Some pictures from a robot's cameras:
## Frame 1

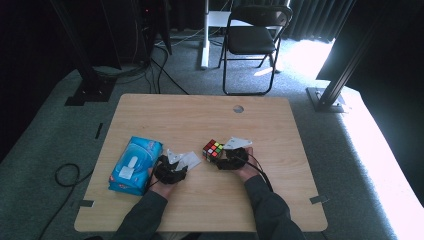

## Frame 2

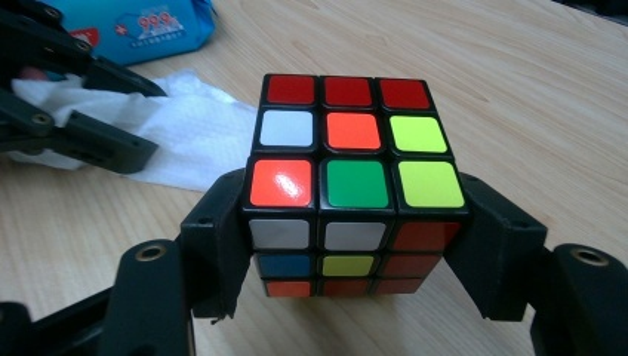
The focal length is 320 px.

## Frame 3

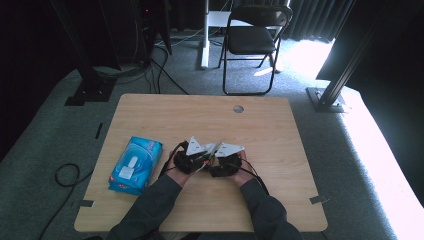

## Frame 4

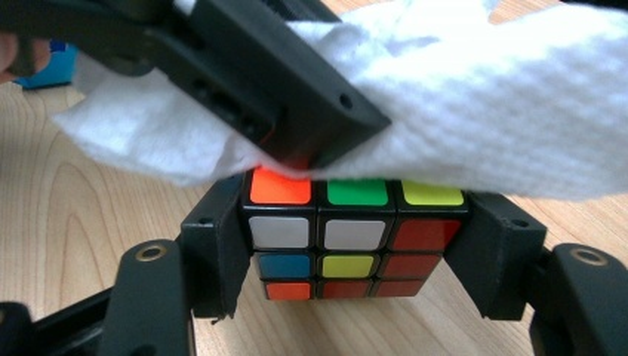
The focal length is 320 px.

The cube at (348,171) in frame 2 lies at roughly 73 mm from the camera.
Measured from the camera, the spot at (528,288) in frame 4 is 67 mm away.
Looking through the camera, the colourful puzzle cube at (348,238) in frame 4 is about 81 mm away.
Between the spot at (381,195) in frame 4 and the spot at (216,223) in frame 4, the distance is 37 mm.
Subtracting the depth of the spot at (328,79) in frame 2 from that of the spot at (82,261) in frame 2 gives 48 mm.
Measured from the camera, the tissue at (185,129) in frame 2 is 164 mm away.
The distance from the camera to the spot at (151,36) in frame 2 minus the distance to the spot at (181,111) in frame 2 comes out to 62 mm.
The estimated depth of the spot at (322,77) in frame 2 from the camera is 95 mm.
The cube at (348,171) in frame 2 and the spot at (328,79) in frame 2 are 35 mm apart.
